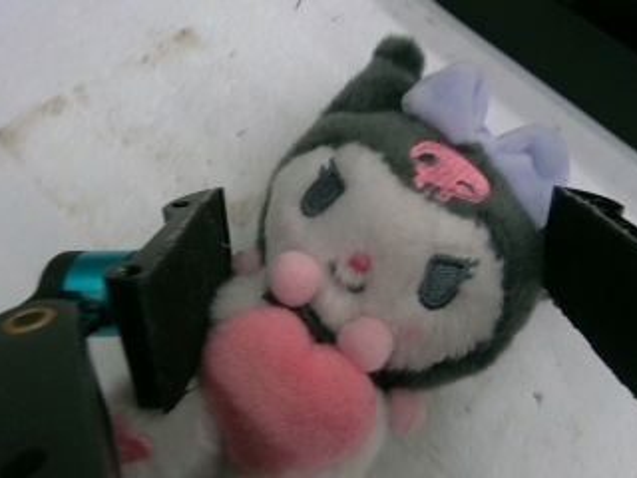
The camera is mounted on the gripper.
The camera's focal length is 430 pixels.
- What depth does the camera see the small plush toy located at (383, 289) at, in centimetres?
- 7.5 centimetres
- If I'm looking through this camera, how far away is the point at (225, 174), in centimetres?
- 14.2 centimetres
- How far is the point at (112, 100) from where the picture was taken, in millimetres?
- 151 millimetres
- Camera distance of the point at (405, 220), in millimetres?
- 75 millimetres
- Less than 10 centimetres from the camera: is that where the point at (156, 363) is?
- Yes
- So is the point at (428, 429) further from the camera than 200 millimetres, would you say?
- No
